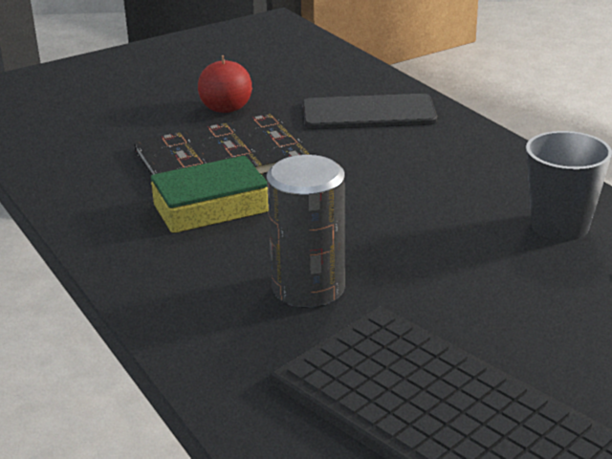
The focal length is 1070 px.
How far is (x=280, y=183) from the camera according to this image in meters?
0.895

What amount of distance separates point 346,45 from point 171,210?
53.1 centimetres

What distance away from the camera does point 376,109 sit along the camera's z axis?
128.5 centimetres

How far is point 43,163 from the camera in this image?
1202 mm

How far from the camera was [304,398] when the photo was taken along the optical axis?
83.0cm

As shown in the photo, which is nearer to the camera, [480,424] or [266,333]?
[480,424]

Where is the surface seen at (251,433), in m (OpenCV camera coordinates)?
(-0.042, 0.154, 0.811)

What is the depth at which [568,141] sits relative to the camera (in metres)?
1.050

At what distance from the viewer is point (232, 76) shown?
1.271m

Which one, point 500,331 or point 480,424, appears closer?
point 480,424

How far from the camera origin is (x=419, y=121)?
126.0cm

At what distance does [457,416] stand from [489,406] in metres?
0.027

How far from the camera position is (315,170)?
2.991 ft

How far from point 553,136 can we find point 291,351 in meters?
0.351

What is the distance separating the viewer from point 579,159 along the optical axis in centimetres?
105.3

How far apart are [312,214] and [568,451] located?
0.280 m

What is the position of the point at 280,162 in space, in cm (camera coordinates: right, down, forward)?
(-2.2, -5.8, 92.7)

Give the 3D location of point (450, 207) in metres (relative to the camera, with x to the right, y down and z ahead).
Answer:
(0.147, -0.023, 1.098)

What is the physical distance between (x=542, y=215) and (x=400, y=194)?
0.521ft

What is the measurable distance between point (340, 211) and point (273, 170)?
6.8cm
